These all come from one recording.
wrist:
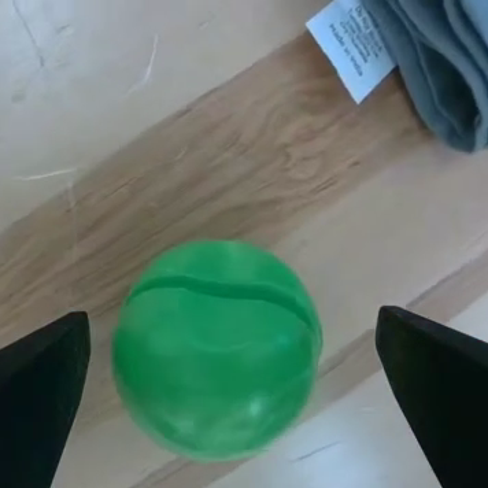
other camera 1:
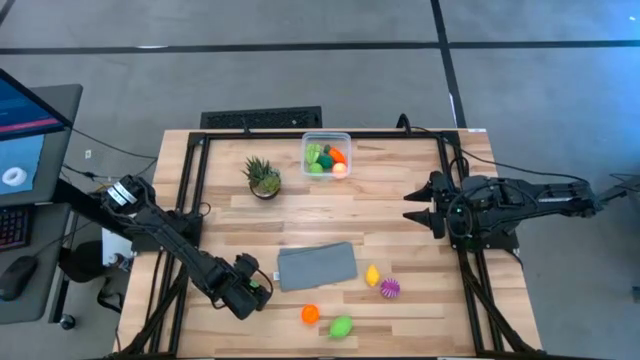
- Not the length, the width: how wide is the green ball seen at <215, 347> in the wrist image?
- Around 4.4 centimeters
